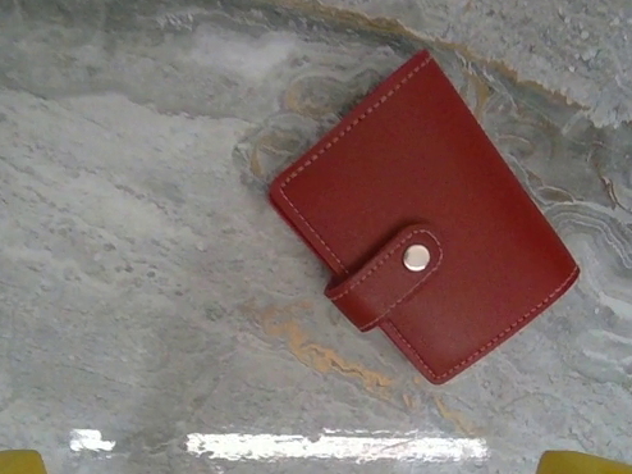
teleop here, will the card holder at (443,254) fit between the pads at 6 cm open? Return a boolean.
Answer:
False
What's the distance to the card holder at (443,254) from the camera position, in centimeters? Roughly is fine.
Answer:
Depth: 18 cm.
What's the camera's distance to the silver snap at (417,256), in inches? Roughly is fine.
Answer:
Maybe 7 in.
